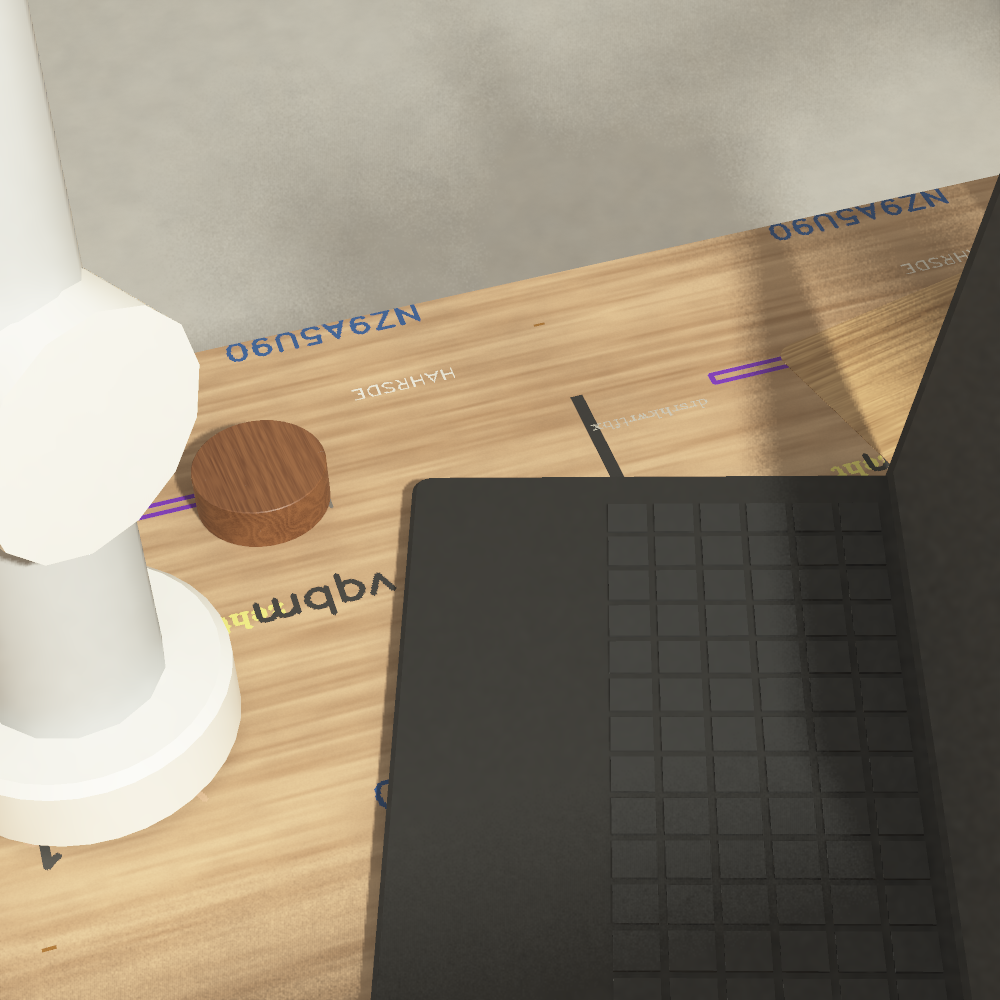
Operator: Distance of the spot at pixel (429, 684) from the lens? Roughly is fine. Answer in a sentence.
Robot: The spot at pixel (429, 684) sits about 82cm away.
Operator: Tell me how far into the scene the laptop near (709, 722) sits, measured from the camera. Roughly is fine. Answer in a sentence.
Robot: That's 80cm.
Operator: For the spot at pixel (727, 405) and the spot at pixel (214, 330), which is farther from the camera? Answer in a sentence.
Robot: It would be the spot at pixel (214, 330).
